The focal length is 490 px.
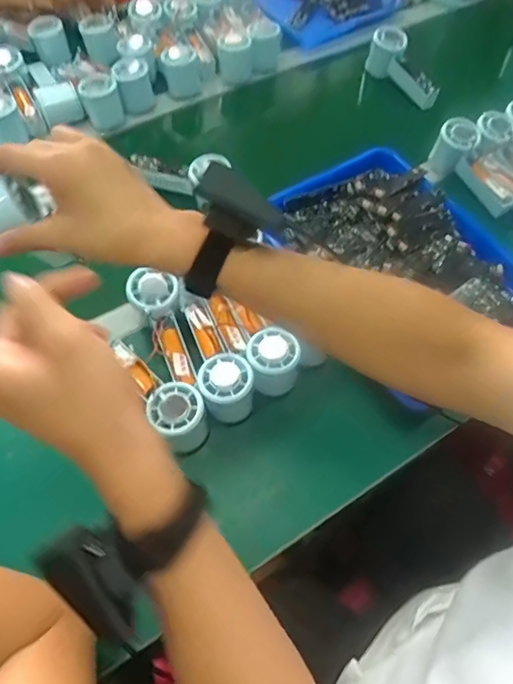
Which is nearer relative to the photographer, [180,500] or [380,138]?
[180,500]

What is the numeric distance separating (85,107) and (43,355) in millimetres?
620

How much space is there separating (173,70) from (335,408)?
0.603 metres

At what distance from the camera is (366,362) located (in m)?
0.385

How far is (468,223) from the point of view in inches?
25.30

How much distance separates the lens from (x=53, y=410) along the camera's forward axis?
10.86 inches

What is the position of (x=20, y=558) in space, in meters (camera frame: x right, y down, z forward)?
(-0.252, 0.232, 0.529)

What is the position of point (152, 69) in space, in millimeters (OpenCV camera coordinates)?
(-173, -456, 833)

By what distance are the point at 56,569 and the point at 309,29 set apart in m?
0.988

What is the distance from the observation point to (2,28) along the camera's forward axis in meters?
0.860

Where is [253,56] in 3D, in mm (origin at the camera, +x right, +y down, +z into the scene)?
(-5, -482, 840)

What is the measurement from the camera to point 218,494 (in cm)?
70.9

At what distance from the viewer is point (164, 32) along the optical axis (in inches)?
33.89

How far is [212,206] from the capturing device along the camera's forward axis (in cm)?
35.3

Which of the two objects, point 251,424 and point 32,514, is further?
point 251,424

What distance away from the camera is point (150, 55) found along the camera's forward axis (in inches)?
32.16

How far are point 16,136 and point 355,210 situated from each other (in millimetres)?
510

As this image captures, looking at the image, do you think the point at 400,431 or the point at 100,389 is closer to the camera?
the point at 100,389

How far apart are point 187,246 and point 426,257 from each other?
365 millimetres

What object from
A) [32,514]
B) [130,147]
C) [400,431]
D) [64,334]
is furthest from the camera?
[130,147]

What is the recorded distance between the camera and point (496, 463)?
594mm

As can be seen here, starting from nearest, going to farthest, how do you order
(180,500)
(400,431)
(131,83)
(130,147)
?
(180,500), (400,431), (131,83), (130,147)

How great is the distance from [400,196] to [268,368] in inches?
12.47
